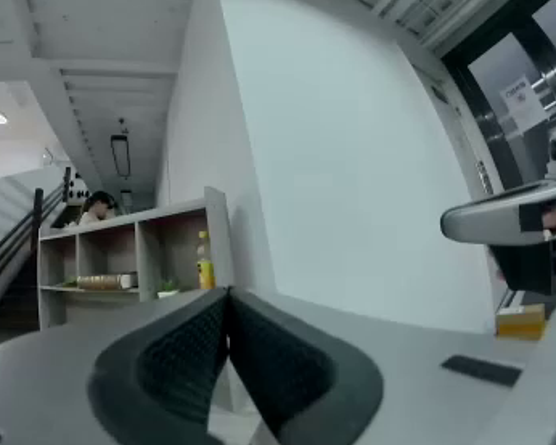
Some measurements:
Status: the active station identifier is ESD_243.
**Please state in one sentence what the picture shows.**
The picture shows a wide-angle view of an indoor space with a gripper in the foreground, a grey shelving unit on the left and a large white wall in the centre.

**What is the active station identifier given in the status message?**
ESD_243

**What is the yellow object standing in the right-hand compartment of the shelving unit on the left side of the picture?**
A yellow bottle

**What depth does the camera see the point at 103,283 at? Use a full sentence.**
Seen from the camera, the point at 103,283 lies at a depth of 627 mm.

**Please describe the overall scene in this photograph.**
The photograph shows an indoor space with a large white wall, seen from behind a pair of dark gripper fingers above a pale surface. On the left, a grey shelving unit holds several items, with a person's head visible above it and a staircase railing further back. On the right, there is a grey and black device in front of a dark-framed door or window with a paper sign.

